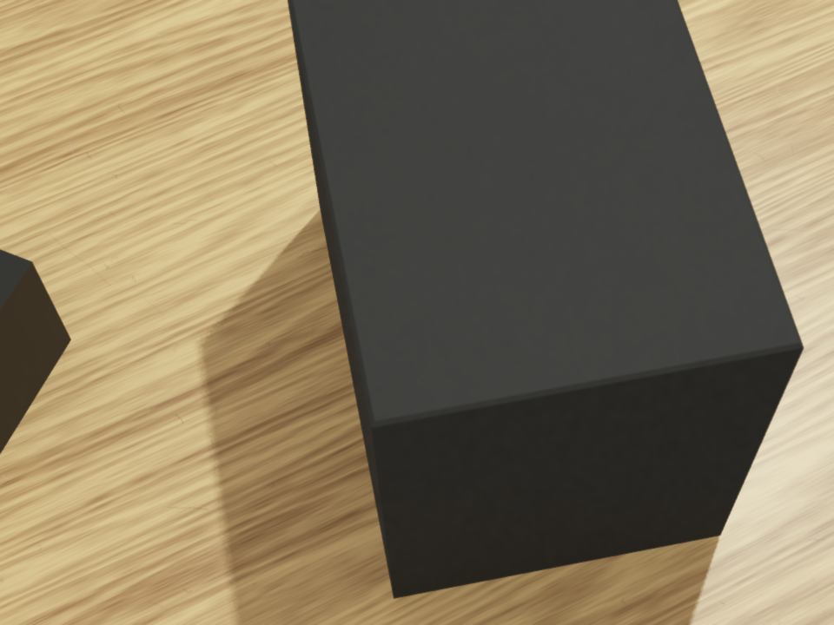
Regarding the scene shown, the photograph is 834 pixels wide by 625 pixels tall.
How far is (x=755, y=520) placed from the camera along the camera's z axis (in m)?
0.349

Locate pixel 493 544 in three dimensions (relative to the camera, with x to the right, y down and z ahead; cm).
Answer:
(1.7, 5.2, 32.2)

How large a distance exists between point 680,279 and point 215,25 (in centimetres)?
20.8

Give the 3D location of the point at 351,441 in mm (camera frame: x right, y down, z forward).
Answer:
(-16, 32, 362)

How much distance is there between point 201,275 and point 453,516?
0.119 meters

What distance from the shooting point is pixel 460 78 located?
29.3 centimetres

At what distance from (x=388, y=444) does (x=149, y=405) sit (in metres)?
0.122

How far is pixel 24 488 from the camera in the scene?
1.175ft

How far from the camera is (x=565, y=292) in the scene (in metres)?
0.268

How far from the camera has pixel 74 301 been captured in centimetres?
38.4

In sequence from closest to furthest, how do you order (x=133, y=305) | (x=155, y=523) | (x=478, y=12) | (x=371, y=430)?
(x=371, y=430) < (x=478, y=12) < (x=155, y=523) < (x=133, y=305)

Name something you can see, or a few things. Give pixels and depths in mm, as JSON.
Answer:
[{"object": "box", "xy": [539, 279], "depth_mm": 269}]

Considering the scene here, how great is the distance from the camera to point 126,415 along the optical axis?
0.367m

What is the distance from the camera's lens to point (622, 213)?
276 mm

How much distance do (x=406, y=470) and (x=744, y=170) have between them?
0.550 feet

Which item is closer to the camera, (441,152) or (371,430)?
(371,430)

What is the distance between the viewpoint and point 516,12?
301mm
